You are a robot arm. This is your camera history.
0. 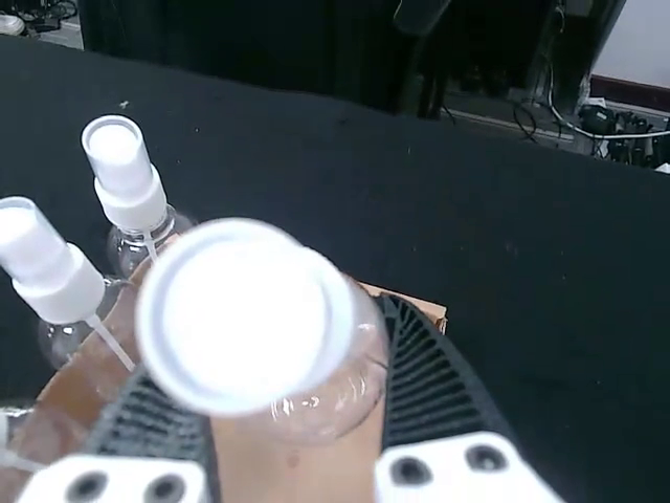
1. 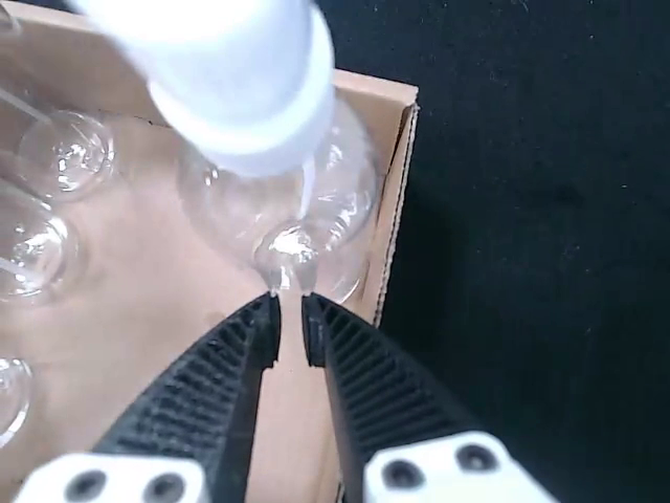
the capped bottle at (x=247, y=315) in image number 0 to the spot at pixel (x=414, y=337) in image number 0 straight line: 4.7 cm
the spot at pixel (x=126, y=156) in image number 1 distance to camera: 19.5 cm
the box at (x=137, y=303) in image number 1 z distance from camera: 18.1 cm
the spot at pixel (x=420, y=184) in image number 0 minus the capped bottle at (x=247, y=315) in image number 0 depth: 26.4 cm
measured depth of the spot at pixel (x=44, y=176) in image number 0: 35.9 cm
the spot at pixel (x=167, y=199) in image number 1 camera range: 19.2 cm
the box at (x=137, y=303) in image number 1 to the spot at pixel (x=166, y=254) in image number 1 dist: 2.1 cm
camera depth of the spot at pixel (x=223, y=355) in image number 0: 7.4 cm
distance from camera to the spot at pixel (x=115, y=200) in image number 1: 19.1 cm
